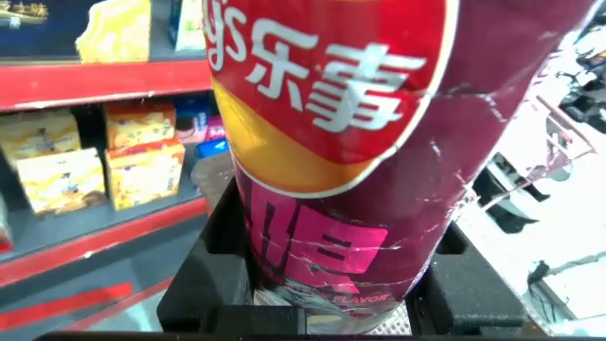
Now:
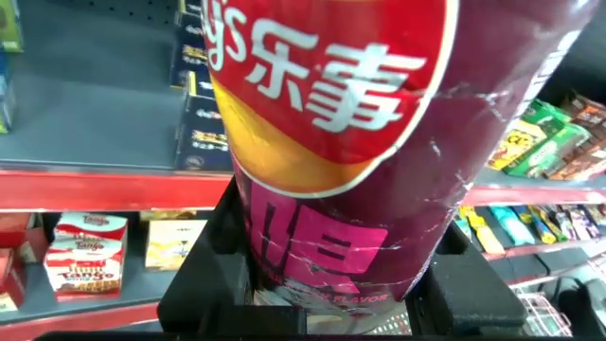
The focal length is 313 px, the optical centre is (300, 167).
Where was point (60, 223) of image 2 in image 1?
out of view
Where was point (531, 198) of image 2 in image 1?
hidden
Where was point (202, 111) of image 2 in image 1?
out of view
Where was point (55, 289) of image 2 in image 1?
out of view
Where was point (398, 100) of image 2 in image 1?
on the gripper
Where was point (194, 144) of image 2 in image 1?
out of view
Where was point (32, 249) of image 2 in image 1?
out of view
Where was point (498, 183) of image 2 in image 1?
hidden
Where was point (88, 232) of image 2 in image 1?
out of view
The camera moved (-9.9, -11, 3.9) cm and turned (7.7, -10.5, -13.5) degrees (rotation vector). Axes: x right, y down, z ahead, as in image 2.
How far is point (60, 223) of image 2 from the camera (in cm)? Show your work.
Same point in image 1: out of view, so can't triangulate
Estimated depth ≈ 50.6 cm
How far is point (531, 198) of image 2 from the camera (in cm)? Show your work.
Same point in image 1: hidden, so can't triangulate
Estimated depth ≈ 69.5 cm
